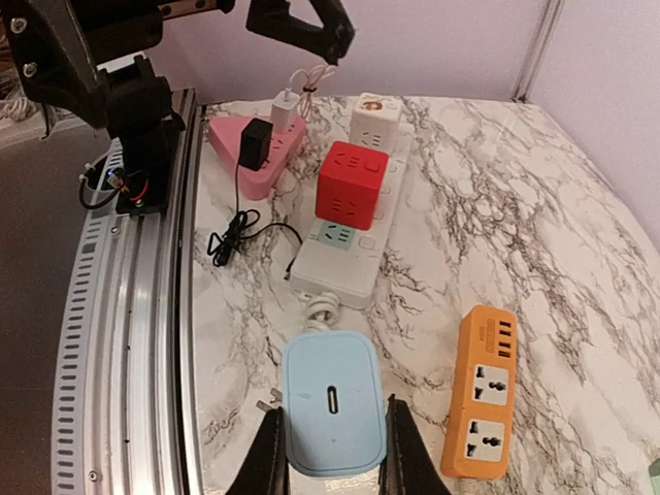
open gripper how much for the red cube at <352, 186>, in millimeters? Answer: Around 58 mm, I'd say.
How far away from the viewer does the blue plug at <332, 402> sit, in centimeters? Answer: The camera is 9.0 cm from the blue plug at <332, 402>.
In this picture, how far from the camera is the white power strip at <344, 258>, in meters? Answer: I'd say 0.340 m.
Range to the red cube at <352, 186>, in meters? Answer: 0.322 m or so.
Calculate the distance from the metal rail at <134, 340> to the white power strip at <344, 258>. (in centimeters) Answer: Looks like 22.1 cm.
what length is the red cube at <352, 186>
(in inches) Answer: It's 3.3 in long.
